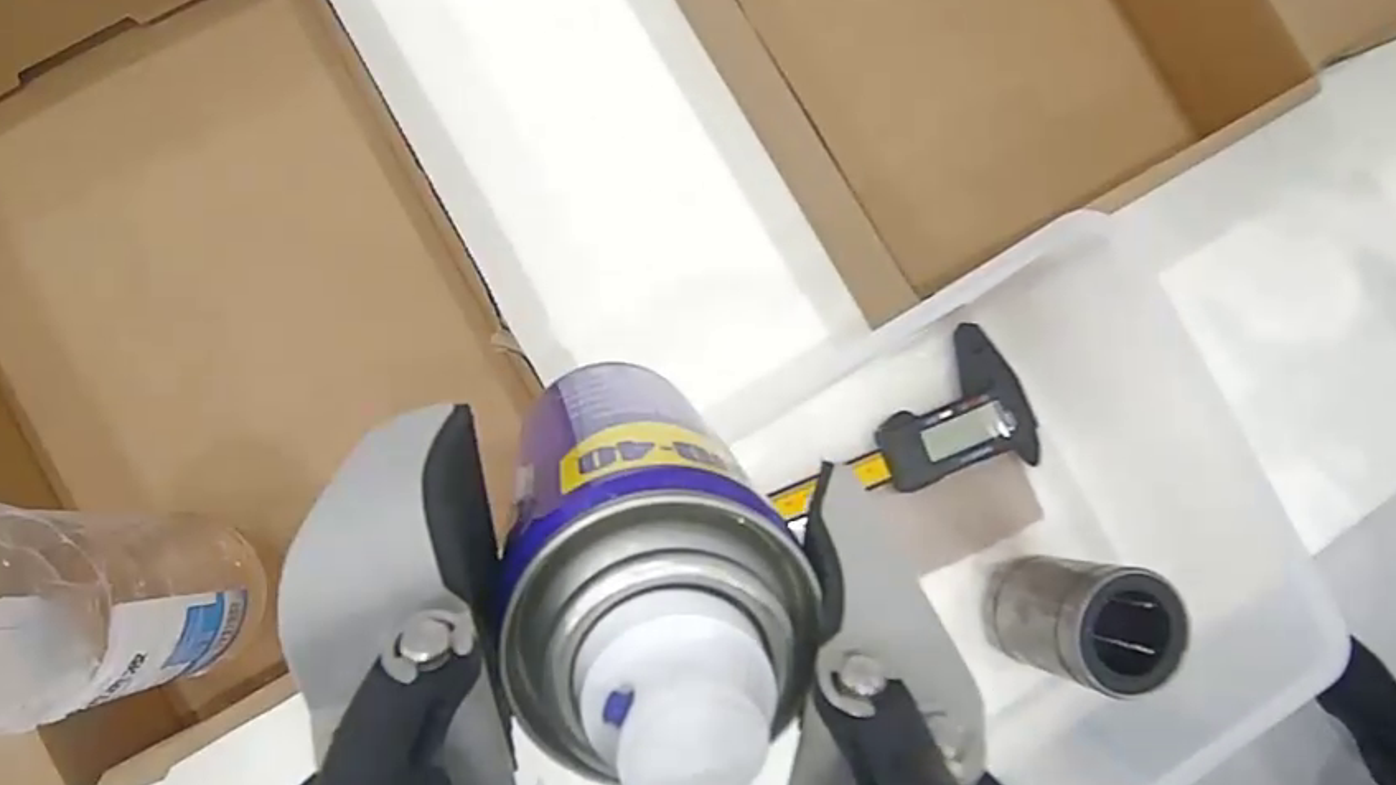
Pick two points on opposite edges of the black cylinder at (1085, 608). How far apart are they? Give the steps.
Actual span: about 4.8 cm
Edges: (1076, 683), (1092, 562)
Span in pixels = sqrt((1092 - 1076)^2 + (683 - 562)^2) = 122 px
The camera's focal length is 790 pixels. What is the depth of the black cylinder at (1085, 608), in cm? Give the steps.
Distance = focal length * actual span / span in pixels = 790 * 4.8 / 122 = 31.1 cm
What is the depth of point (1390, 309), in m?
0.399
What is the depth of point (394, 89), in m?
0.359
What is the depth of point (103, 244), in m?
0.340
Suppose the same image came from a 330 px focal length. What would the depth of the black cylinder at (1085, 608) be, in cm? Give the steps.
Distance = focal length * actual span / span in pixels = 330 * 4.8 / 122 = 13.0 cm
